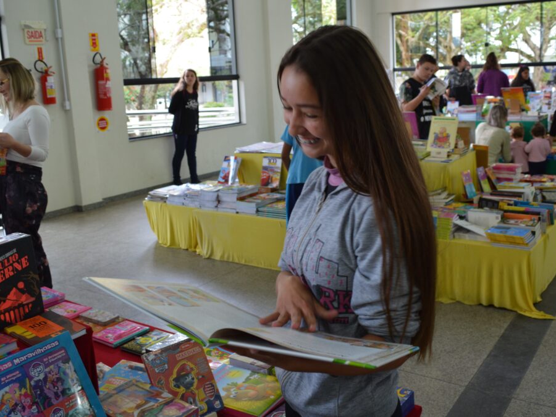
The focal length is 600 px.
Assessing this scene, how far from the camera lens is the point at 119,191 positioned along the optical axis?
25.1ft

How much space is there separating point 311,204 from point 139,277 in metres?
3.63

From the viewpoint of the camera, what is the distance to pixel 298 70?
3.44 feet

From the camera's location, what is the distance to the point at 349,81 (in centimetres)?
102

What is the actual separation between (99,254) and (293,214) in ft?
14.1

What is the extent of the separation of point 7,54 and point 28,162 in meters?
3.32

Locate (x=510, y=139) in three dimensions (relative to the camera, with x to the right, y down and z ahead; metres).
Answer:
(2.52, -0.75, 6.52)

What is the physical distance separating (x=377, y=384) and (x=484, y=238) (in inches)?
112

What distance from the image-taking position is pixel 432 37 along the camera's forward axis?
13.3 meters

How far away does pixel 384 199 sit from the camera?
1.02 metres

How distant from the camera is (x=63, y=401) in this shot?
130 cm

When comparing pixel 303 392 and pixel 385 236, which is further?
pixel 303 392

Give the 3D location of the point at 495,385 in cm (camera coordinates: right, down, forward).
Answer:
(103, 83, 284)

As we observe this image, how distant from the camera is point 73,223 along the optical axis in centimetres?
648

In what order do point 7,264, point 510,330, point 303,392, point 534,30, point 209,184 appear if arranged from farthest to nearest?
point 534,30, point 209,184, point 510,330, point 7,264, point 303,392

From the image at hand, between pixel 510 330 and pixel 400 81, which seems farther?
pixel 400 81

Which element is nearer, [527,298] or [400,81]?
[527,298]

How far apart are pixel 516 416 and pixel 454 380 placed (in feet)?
1.25

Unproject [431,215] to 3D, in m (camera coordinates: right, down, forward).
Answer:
(0.28, 0.01, 1.09)

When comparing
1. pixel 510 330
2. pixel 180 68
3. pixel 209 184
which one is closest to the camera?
pixel 510 330

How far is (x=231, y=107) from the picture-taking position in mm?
9566

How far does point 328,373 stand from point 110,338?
121 centimetres

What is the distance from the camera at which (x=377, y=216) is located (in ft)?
3.34
